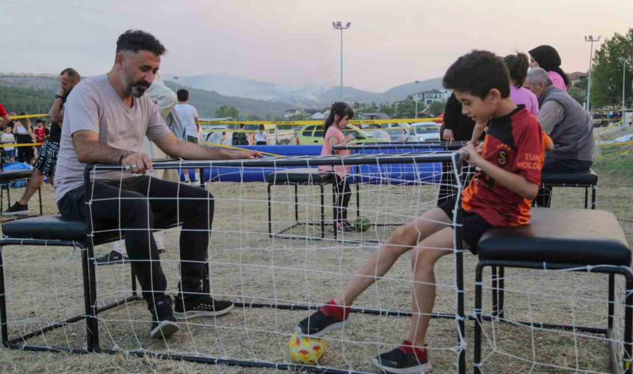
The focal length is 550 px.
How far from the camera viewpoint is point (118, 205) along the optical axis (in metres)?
2.67

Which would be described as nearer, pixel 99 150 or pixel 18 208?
pixel 99 150

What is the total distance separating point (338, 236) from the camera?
562 centimetres

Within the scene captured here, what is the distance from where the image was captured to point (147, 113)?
3213 millimetres

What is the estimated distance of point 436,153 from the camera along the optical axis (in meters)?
2.26

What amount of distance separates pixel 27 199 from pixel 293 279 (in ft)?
16.4

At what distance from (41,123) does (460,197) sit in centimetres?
1688

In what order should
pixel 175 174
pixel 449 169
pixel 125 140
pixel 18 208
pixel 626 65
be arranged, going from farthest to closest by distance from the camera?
pixel 626 65
pixel 18 208
pixel 449 169
pixel 175 174
pixel 125 140

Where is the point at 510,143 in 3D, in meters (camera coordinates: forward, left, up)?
(2.18, -0.77, 0.17)

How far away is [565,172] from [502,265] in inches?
103

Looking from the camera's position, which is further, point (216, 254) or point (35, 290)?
point (216, 254)

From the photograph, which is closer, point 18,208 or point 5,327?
point 5,327

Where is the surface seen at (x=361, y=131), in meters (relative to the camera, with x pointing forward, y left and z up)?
(16.38, -1.35, 1.65)

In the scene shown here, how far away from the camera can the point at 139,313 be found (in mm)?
3250

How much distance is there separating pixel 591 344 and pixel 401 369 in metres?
1.03

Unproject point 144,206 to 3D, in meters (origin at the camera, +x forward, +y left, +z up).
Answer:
(2.71, 0.85, -0.10)

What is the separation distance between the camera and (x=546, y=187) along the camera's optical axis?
192 inches

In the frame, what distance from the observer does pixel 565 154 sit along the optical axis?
433 centimetres

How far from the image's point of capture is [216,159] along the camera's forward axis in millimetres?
3207

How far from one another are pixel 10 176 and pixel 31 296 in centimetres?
303

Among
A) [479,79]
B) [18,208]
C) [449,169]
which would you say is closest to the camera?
[479,79]

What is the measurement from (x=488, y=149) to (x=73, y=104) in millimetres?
2045

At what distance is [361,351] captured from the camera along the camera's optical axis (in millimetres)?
2582
